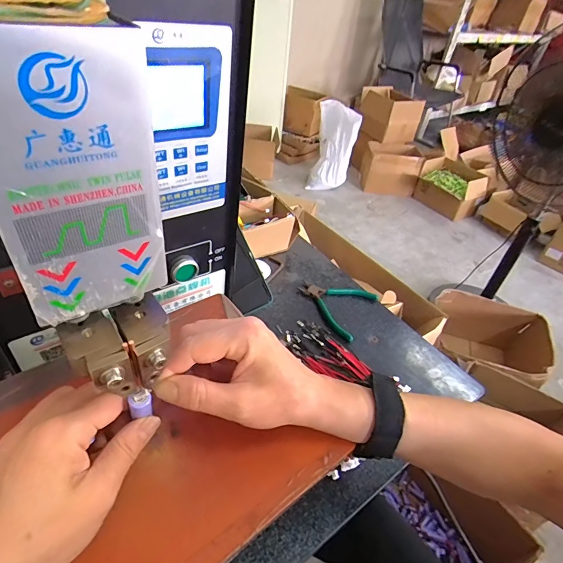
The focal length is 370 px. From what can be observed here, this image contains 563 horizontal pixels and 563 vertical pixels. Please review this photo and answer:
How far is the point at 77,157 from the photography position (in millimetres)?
149

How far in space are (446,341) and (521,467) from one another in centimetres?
158.4

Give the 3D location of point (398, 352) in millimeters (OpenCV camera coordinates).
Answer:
(169, 102, 532)

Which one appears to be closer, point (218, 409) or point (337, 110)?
point (218, 409)

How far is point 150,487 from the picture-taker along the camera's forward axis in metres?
0.242

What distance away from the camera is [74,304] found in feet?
0.620

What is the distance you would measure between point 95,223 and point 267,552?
1.037 feet

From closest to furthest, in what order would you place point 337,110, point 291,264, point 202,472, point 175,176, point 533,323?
point 202,472
point 175,176
point 291,264
point 533,323
point 337,110

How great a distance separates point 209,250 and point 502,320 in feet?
4.885

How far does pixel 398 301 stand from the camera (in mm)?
1099

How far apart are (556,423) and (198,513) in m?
1.398

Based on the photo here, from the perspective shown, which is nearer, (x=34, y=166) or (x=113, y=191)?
(x=34, y=166)

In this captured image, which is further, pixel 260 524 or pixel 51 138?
pixel 260 524

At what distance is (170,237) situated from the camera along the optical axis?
356mm

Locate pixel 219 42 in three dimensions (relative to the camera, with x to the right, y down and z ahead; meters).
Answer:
(-0.047, -0.179, 0.277)

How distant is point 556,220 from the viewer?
2342 millimetres

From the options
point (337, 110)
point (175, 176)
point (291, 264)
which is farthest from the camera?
point (337, 110)

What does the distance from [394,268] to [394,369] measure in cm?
181.3

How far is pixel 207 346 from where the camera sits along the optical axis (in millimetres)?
244

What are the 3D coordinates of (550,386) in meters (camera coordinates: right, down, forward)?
(1.168, 0.458, 1.607)

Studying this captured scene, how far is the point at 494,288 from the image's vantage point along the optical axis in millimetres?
2192

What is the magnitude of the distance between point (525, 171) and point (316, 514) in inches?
54.05

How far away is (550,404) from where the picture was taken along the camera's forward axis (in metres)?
1.194
